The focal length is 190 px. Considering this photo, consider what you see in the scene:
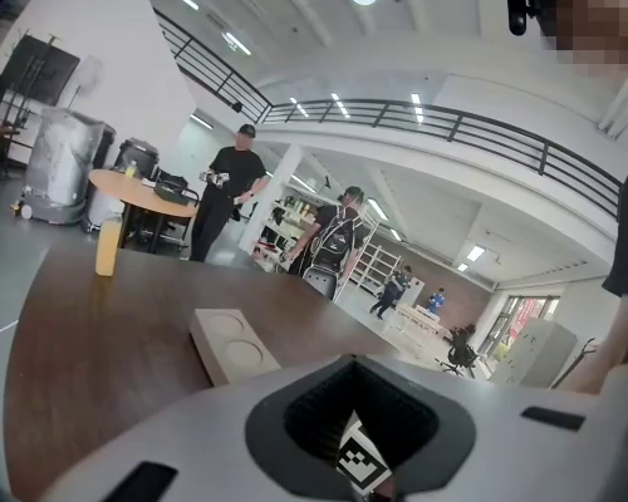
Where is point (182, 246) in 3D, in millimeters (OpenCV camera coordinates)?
(-1600, -66, 2173)

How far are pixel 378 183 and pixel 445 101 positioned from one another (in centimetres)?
184.2

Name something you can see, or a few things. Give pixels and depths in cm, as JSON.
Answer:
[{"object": "box", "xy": [234, 345], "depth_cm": 36.3}]

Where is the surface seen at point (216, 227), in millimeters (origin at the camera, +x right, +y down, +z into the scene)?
(-1012, -243, 1932)

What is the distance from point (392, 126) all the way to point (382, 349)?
3.042 m

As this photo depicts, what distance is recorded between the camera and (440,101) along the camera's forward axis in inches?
85.68

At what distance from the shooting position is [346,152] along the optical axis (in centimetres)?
261.0

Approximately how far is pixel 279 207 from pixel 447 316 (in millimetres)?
5644

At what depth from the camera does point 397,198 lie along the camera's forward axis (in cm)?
397.9

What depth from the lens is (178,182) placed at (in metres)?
2.694

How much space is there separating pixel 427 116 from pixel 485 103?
101.0 cm

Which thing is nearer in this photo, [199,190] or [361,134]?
[361,134]

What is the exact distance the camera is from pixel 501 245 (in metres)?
2.610

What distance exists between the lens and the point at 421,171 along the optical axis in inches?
75.59

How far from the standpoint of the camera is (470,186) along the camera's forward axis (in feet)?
5.158

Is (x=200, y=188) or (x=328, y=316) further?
(x=200, y=188)

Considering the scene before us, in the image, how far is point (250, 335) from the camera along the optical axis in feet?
1.375

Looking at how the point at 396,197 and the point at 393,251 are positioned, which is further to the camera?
the point at 393,251
